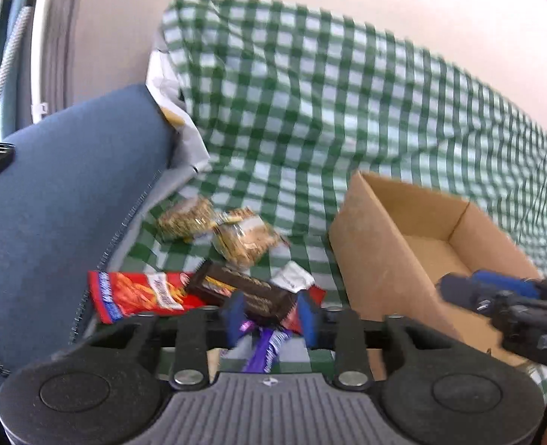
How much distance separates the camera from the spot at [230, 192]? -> 521 millimeters.
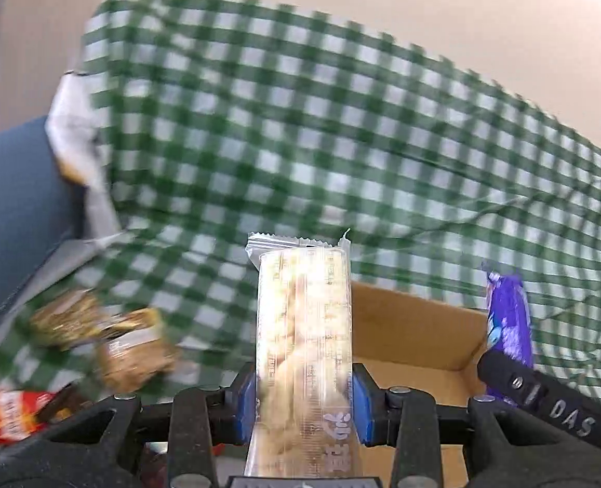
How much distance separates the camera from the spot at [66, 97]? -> 459 millimeters.
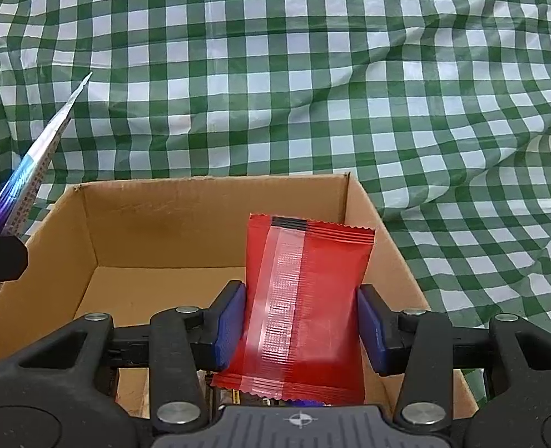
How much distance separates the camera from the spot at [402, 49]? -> 581 millimeters.
